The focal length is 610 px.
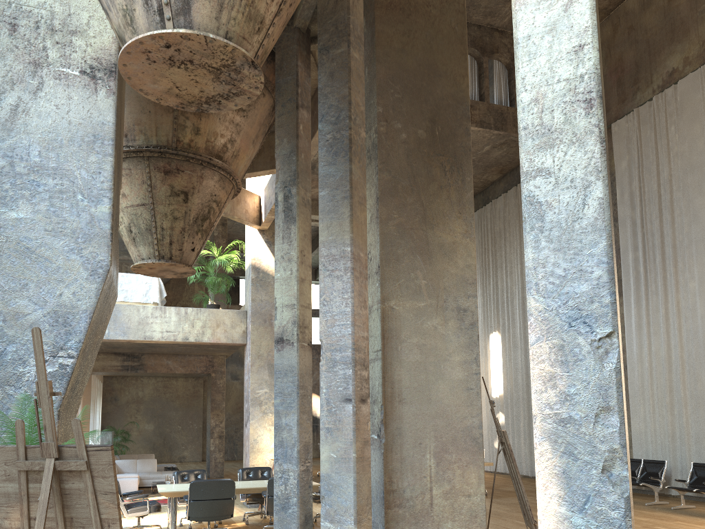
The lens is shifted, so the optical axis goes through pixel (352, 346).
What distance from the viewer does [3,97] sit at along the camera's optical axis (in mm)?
4801

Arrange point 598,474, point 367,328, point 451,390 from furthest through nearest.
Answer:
point 451,390
point 367,328
point 598,474

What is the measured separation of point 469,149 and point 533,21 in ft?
13.3

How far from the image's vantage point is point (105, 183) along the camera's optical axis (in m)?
4.98

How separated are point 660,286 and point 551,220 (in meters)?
12.1

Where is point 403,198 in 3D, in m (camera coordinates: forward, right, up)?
(6.12, 0.51, 1.49)

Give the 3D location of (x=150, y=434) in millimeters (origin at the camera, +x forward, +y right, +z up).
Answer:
(26952, -9001, -3946)

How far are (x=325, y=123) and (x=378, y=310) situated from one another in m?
1.78

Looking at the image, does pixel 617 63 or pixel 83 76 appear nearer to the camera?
pixel 83 76

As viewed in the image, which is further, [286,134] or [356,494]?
[286,134]

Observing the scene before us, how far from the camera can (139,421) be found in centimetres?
2688

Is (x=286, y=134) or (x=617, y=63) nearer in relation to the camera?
(x=286, y=134)

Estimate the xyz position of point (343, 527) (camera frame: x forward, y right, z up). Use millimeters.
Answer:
(4785, -74, -1436)

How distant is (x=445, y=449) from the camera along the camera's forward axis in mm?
5925

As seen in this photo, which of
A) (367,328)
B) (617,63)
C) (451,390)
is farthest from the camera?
(617,63)

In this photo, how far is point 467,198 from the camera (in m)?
6.37

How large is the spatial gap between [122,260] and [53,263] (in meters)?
12.7

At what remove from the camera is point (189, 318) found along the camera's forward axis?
1239cm

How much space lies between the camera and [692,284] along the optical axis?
12.3 m

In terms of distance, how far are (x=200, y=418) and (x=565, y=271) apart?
26812 millimetres

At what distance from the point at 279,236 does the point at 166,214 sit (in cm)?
159

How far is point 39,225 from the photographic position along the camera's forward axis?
15.7ft

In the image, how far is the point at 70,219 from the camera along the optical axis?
4.85 m
